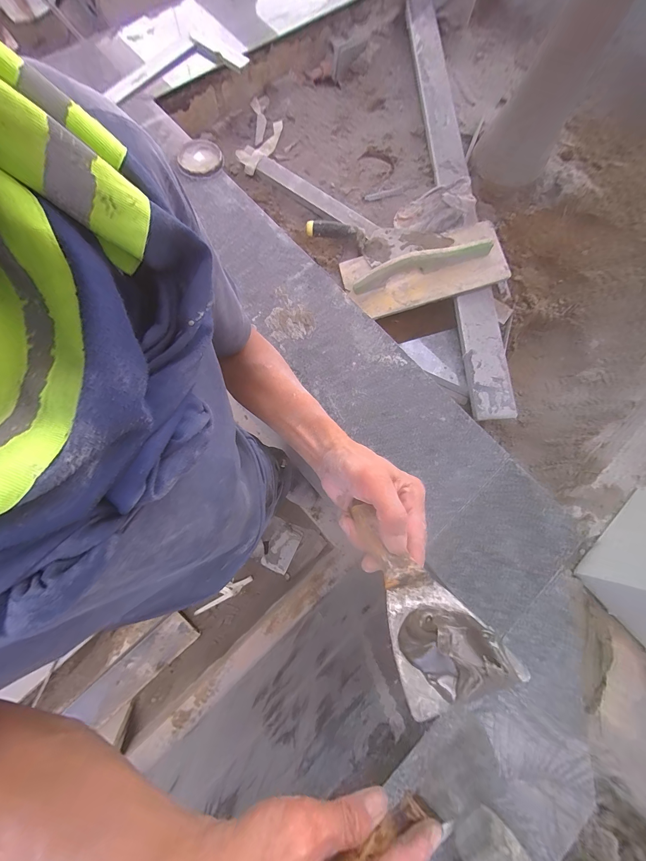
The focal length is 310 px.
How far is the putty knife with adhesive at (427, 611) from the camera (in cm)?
23.7
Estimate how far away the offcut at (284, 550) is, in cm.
155.5
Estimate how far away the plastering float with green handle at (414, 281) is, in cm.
65.2
